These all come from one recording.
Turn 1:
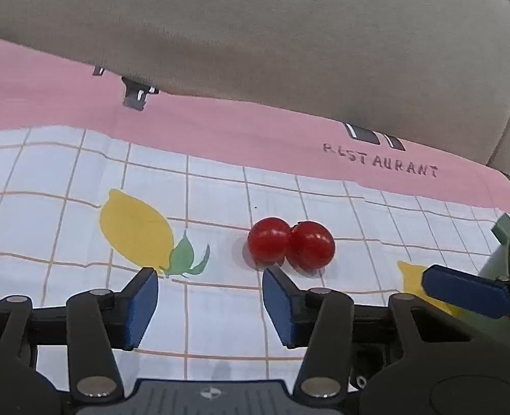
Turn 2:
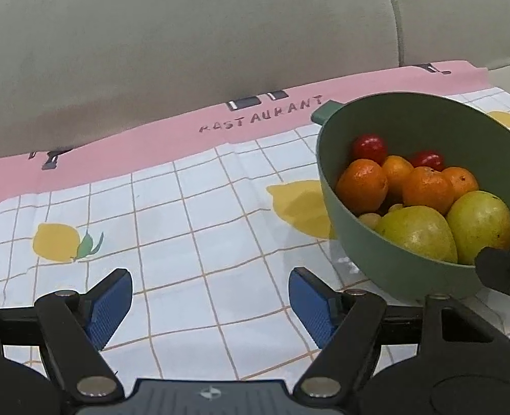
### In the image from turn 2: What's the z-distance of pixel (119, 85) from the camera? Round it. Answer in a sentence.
The depth is 49 centimetres.

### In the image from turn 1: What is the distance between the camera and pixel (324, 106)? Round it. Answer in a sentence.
The depth is 45 centimetres.

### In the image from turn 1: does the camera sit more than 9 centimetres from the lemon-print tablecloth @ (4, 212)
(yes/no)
Yes

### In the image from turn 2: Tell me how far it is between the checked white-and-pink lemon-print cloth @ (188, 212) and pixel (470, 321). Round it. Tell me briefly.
About 30 centimetres.

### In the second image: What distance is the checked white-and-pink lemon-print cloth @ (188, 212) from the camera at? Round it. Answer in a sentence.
The depth is 36 centimetres.

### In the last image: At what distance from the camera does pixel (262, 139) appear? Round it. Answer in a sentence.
That's 44 centimetres.

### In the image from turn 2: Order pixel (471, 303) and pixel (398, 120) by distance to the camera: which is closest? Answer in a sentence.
Pixel (471, 303) is nearer the lens.

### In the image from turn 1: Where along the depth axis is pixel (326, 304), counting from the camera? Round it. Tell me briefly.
Somewhere near 10 centimetres.

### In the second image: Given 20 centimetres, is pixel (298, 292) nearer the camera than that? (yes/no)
Yes

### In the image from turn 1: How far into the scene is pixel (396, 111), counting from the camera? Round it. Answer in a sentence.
I'd say 47 centimetres.

